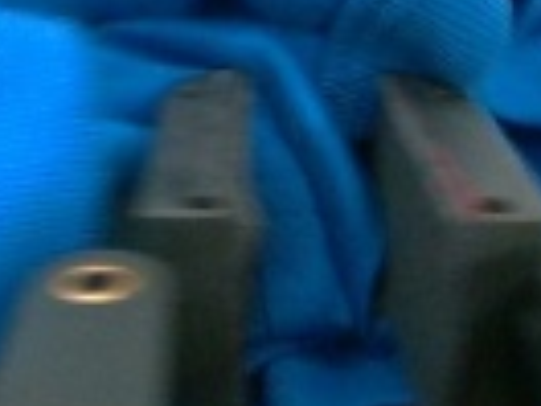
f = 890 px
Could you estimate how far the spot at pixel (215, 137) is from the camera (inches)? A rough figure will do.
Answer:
It's about 3 inches away.
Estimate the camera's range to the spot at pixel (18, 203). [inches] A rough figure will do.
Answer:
Its depth is about 3 inches.
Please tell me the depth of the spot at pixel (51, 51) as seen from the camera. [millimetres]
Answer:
I'd estimate 90 millimetres.
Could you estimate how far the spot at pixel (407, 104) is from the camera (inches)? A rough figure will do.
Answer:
About 4 inches.
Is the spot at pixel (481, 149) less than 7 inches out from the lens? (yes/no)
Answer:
Yes.
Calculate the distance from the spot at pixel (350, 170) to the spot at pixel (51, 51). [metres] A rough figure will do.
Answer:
Somewhere around 0.03 metres.
